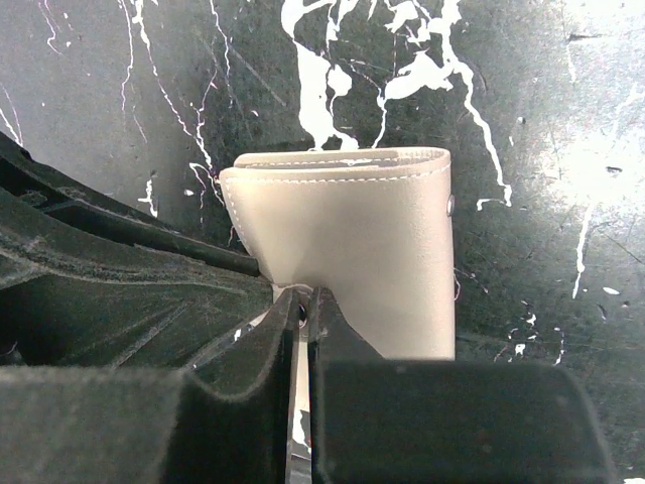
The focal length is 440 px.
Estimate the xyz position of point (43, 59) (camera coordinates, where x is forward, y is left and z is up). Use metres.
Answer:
(0.162, 0.103, 0.067)

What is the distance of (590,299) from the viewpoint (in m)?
0.140

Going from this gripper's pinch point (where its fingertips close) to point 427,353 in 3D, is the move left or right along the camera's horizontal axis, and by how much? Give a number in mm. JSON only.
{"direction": "right", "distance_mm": 42}

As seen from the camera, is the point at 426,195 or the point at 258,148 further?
the point at 258,148

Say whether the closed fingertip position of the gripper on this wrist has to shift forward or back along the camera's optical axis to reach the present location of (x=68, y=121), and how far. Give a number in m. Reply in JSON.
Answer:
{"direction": "forward", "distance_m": 0.023}

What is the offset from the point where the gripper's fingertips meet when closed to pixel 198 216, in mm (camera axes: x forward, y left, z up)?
(24, 43, 29)

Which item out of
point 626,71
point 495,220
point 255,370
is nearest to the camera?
point 255,370

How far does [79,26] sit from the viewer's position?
152 mm

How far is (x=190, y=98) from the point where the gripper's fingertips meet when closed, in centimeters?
7.9

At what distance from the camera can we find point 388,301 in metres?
0.143

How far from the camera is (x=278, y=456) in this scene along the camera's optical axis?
7.4 centimetres

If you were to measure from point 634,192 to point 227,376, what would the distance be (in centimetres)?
12.0

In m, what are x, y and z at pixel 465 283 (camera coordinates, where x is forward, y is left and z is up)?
(0.151, -0.050, -0.015)

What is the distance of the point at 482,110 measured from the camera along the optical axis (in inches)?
4.90

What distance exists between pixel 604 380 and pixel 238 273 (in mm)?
133

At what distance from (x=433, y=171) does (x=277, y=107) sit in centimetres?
5.5

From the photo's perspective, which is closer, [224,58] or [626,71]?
[626,71]

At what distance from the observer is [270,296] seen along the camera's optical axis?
0.510 feet

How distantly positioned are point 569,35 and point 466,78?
27mm

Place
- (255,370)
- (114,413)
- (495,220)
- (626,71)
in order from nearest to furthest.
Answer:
(114,413), (255,370), (626,71), (495,220)

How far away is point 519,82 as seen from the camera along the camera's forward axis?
11.8 centimetres

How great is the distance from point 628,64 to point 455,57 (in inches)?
1.69

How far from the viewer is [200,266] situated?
0.128 meters

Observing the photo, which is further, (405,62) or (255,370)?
(405,62)

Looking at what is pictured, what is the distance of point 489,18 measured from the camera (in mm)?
114

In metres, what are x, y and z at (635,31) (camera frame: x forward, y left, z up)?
(0.106, -0.077, 0.052)

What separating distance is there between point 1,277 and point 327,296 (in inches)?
3.15
